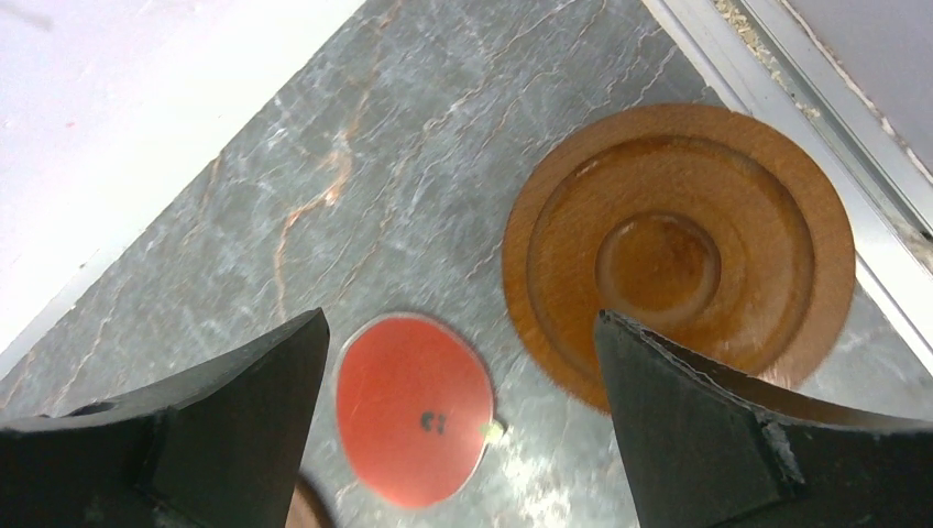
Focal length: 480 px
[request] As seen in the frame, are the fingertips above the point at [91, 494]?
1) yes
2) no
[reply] 1)
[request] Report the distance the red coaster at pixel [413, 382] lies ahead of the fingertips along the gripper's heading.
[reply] 11 mm
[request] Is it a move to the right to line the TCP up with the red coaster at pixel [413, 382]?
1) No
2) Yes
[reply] 1)
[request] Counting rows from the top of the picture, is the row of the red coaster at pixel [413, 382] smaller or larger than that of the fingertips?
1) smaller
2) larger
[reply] 2)
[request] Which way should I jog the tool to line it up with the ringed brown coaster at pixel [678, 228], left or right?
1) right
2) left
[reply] 1)
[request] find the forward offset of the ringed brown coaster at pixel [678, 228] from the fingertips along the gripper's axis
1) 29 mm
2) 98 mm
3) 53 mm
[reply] 1)
